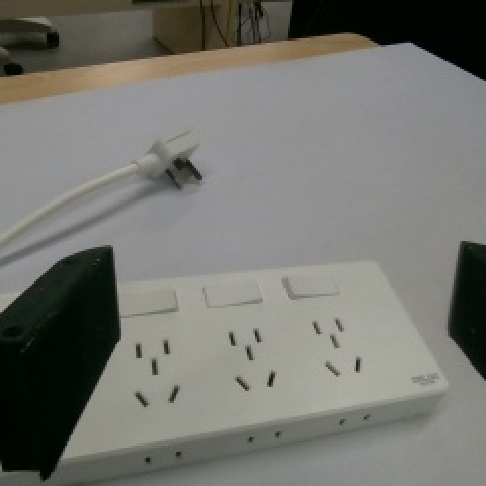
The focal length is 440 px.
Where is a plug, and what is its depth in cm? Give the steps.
Position in the image: (165, 158)
Endpoints: (161, 138), (180, 187)
Apparent size = √((180 − 161)² + (187 − 138)²) = 53 px
Actual size ≈ 3.8 cm
Depth = focal length × actual size / apparent size = 440 × 3.8 / 53 = 31.5 cm
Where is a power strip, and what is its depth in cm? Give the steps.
Position in the image: (266, 359)
Endpoints: (218, 277), (250, 450)
Apparent size = √((250 − 218)² + (450 − 277)²) = 176 px
Actual size ≈ 8.6 cm
Depth = focal length × actual size / apparent size = 440 × 8.6 / 176 = 21.5 cm
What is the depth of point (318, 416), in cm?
19.1
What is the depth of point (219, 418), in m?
0.183
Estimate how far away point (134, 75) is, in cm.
48.9
